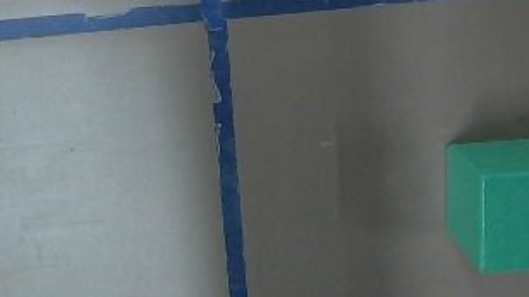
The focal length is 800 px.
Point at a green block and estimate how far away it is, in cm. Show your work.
Position in the image: (517, 194)
Opposite edges: (516, 141), (516, 270)
Size in pixels = 270 - 141 = 129 px
Physical size ≈ 6.4 cm
Distance = focal length * physical size / size in pixels = 800 * 6.4 / 129 = 39.7 cm
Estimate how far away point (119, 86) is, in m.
0.40
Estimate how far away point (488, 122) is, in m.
0.41
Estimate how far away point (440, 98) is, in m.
0.40
